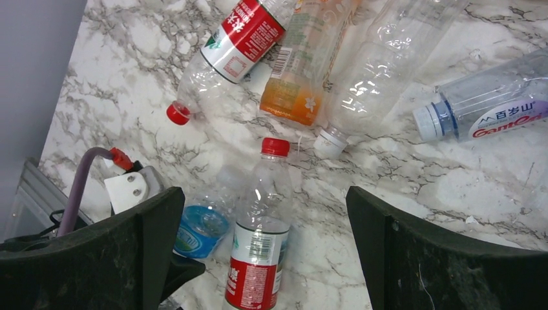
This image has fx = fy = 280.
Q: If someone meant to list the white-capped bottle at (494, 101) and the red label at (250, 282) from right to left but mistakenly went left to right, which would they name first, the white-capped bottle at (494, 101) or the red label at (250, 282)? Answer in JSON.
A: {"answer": "the red label"}
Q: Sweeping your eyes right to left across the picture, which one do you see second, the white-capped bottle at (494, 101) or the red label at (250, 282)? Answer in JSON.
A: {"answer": "the red label"}
